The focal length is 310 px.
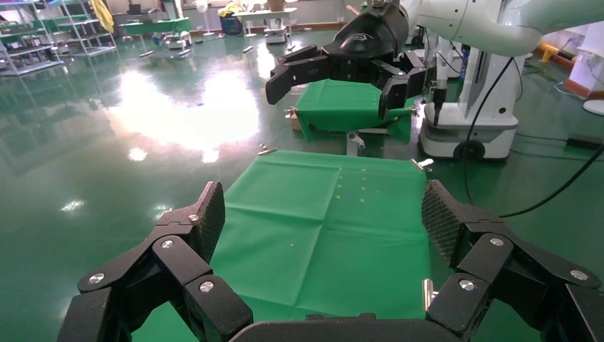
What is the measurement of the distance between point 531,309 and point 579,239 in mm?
1449

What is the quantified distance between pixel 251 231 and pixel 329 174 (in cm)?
35.0

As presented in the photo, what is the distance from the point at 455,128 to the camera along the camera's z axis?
160.5cm

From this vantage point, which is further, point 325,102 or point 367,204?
point 325,102

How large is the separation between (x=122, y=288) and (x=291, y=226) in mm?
738

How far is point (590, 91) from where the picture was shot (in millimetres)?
2244

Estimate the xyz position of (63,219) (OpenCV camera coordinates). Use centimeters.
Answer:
(-108.0, 20.0, 138.7)

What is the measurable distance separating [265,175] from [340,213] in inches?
11.60

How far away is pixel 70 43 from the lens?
4.296m

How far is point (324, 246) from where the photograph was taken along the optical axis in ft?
2.512

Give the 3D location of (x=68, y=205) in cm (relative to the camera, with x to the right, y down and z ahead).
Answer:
(-112.3, 14.7, 146.9)

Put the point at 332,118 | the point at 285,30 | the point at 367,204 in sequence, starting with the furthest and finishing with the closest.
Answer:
1. the point at 285,30
2. the point at 332,118
3. the point at 367,204

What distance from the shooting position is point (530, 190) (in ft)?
4.646

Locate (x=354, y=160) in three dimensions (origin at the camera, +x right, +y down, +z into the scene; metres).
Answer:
(0.184, -0.051, 1.110)

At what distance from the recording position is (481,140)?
160.1 centimetres

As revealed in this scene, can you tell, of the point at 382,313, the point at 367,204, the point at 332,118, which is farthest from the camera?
the point at 332,118

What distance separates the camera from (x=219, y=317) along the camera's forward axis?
0.256ft

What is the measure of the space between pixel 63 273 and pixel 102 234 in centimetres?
21.5

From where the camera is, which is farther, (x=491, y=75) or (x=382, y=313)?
(x=491, y=75)

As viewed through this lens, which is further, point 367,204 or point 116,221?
point 116,221

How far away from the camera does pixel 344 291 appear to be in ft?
2.160

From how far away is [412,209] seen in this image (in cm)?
88.5

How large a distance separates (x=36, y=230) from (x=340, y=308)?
1416 mm
